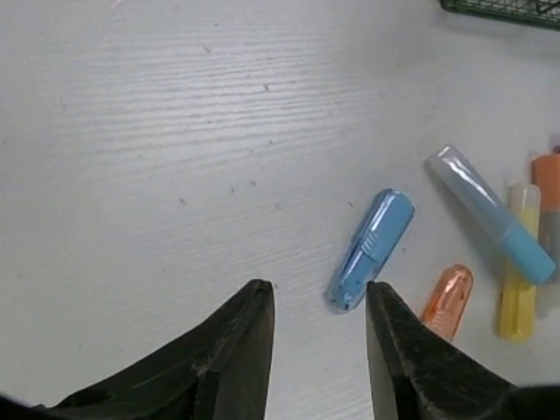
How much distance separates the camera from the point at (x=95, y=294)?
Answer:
30.6 cm
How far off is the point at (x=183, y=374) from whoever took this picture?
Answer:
8.5 cm
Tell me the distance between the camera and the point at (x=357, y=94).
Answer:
37.7 cm
